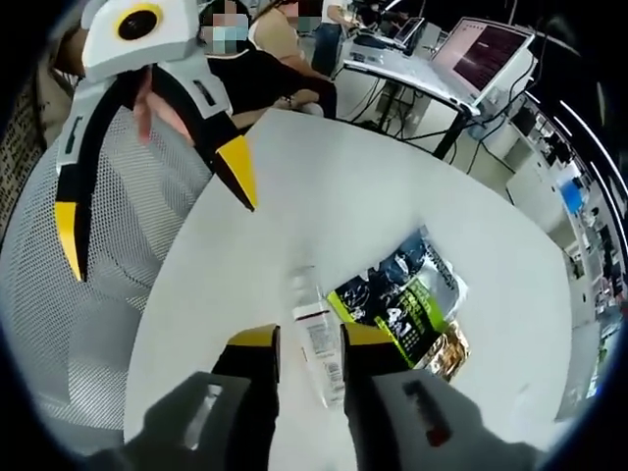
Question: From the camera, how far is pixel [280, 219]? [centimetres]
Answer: 22.2 centimetres

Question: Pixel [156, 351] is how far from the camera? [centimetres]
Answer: 13.1 centimetres

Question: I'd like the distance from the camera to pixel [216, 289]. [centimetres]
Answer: 17.4 centimetres

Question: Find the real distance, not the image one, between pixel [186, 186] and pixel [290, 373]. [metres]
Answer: 0.238 metres

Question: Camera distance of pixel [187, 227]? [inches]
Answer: 7.9 inches

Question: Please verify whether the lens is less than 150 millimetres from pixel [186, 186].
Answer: no

